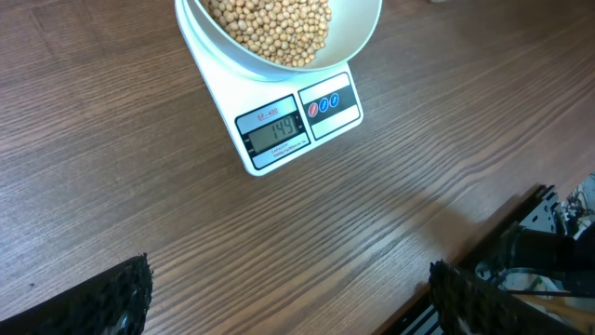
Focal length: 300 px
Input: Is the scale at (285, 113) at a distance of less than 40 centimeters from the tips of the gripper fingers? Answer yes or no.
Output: yes
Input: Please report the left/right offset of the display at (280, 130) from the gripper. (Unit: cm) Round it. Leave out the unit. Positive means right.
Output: -2
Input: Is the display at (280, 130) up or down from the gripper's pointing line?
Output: down
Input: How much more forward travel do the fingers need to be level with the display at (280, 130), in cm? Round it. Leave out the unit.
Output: 22
